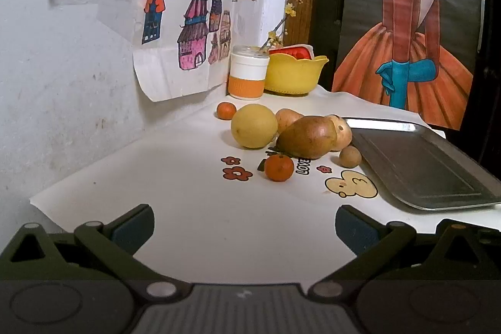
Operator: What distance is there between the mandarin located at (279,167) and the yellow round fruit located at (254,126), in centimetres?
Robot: 7.5 cm.
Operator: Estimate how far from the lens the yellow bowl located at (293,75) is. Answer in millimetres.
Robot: 636 mm.
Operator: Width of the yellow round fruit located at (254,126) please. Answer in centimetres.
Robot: 5.8 cm.
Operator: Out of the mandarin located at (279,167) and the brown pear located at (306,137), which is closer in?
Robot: The mandarin.
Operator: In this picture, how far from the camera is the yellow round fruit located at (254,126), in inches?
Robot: 13.2 in.
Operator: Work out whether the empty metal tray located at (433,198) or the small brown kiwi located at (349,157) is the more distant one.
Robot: The small brown kiwi.
